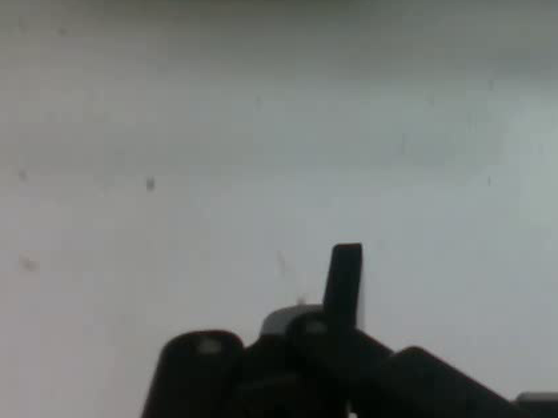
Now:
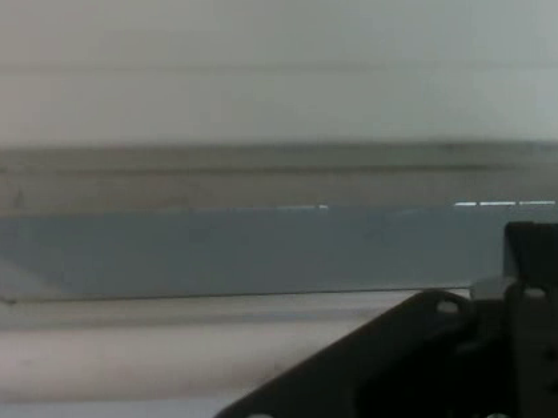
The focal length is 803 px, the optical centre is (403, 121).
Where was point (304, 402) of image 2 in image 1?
on the gripper
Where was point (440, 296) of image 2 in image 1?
on the gripper
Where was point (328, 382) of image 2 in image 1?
on the gripper
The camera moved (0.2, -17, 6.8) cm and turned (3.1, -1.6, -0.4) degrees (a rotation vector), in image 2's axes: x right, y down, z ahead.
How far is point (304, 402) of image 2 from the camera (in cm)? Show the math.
Match in image 1: it moves with the camera, so can't triangulate
Estimated depth: about 10.6 cm
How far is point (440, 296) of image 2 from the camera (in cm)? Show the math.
Match in image 1: it moves with the camera, so can't triangulate
Estimated depth: about 13.5 cm
